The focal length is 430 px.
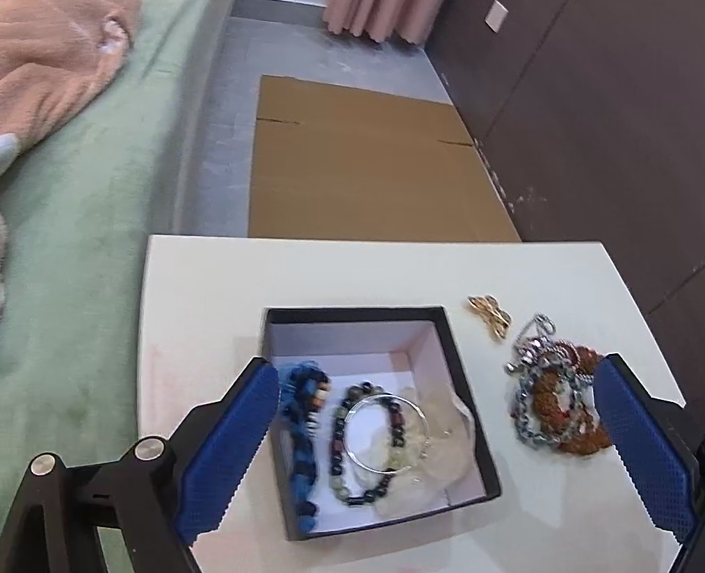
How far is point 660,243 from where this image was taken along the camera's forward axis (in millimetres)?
662

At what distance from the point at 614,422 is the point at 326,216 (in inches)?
35.90

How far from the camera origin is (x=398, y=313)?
0.25 metres

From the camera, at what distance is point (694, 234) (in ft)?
1.92

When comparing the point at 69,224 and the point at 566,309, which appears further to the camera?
the point at 566,309

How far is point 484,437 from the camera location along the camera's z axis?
8.27 inches

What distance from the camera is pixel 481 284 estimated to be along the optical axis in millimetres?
348

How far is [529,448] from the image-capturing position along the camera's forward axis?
27.0cm

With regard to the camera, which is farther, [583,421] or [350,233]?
[350,233]

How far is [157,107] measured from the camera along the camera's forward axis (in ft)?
1.28

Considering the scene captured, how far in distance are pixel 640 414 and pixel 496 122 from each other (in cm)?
126.6

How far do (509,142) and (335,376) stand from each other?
1067mm

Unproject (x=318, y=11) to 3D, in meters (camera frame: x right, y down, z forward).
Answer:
(-0.182, -1.081, 1.456)

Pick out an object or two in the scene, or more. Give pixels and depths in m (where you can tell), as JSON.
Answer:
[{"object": "bead bracelet", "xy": [365, 449]}, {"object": "black box", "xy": [466, 390], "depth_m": 0.227}]

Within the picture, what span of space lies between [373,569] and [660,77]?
922mm

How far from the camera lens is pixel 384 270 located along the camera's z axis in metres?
0.33

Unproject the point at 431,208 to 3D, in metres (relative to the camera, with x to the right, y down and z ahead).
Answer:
(0.200, -0.198, 1.067)

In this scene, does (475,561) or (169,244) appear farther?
(169,244)
